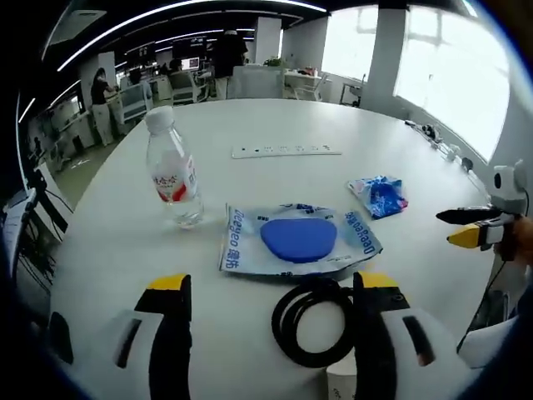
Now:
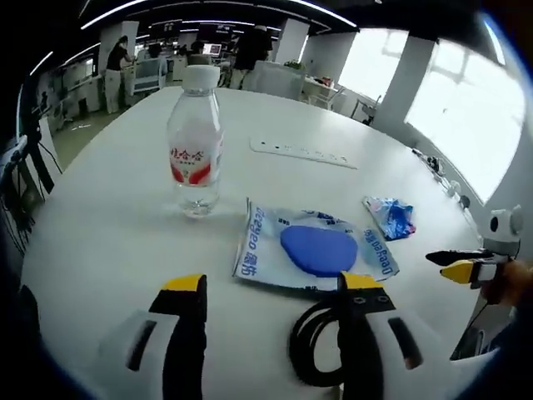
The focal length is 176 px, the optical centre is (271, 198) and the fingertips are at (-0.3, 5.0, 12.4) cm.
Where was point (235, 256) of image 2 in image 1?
[220, 254]
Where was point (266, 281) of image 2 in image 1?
[248, 271]
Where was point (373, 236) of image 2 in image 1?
[354, 217]
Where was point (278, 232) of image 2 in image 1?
[258, 229]
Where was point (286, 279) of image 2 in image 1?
[266, 268]
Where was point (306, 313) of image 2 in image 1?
[285, 298]
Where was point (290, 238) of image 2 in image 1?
[268, 232]
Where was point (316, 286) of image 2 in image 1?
[291, 271]
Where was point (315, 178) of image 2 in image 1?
[295, 172]
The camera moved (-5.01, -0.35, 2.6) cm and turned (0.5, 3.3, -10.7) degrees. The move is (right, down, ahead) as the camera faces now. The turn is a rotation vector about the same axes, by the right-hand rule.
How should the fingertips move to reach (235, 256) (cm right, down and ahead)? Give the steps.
In image 1: (220, 254)
Lens distortion: too large to triangulate
Estimated depth ≈ 19.4 cm
Right of the camera ≈ -4.2 cm
Down from the camera ≈ 6.8 cm
Offset = (right, down, depth) − fingertips = (-4.2, 6.8, 19.4) − (-0.3, 5.0, 12.4) = (-3.9, 1.8, 7.0) cm
Between the fingers? no
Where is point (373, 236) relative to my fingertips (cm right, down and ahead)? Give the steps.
In image 1: (354, 217)
Lens distortion: too large to triangulate
Estimated depth ≈ 23.8 cm
Right of the camera ≈ 15.9 cm
Down from the camera ≈ 6.0 cm
Offset = (right, down, depth) − fingertips = (15.9, 6.0, 23.8) − (-0.3, 5.0, 12.4) = (16.2, 1.0, 11.4) cm
Between the fingers? no
